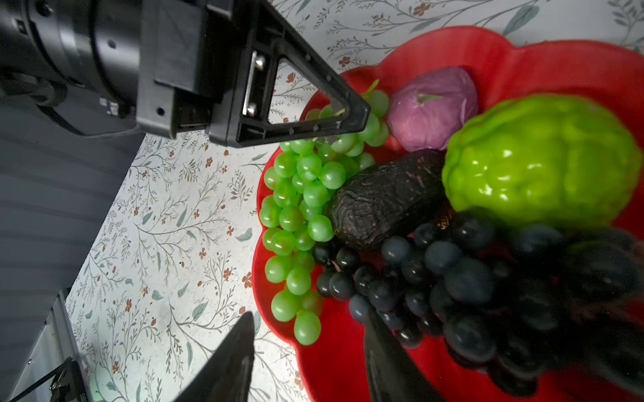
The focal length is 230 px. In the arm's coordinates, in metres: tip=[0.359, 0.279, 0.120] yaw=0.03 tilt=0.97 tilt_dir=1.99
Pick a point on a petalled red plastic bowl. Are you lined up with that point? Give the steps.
Petalled red plastic bowl: pixel (575, 57)
Going straight down, the gripper lands at: (357, 315)
Gap right in the picture ≈ 0.138 m
Gap up in the picture ≈ 0.120 m
Picture right, in the arm's axes = (cos(yaw), sin(yaw)) = (cos(0.03), sin(0.03)) = (1.000, 0.030)
Picture up, in the arm's axes = (-sin(yaw), cos(yaw)) = (-0.030, 1.000)
Move = gap right · picture right + gap up · picture up = 0.138 · (1.000, 0.030) + 0.120 · (-0.030, 1.000) = (0.134, 0.124) m
Target = tip + move = (0.359, 0.279) + (0.134, 0.124) = (0.493, 0.403) m
Length of the move = √(0.134² + 0.124²) = 0.183 m
Lined up (within 0.02 m)? 0.183 ≥ 0.02, so no
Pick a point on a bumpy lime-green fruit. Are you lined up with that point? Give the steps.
Bumpy lime-green fruit: pixel (544, 158)
Going straight down, the gripper lands at: (357, 315)
Gap right in the picture ≈ 0.100 m
Gap up in the picture ≈ 0.059 m
Picture right, in the arm's axes = (cos(yaw), sin(yaw)) = (cos(0.03), sin(0.03)) = (1.000, 0.030)
Picture up, in the arm's axes = (-sin(yaw), cos(yaw)) = (-0.030, 1.000)
Move = gap right · picture right + gap up · picture up = 0.100 · (1.000, 0.030) + 0.059 · (-0.030, 1.000) = (0.098, 0.062) m
Target = tip + move = (0.359, 0.279) + (0.098, 0.062) = (0.457, 0.341) m
Length of the move = √(0.098² + 0.062²) = 0.116 m
Lined up (within 0.02 m)? 0.116 ≥ 0.02, so no
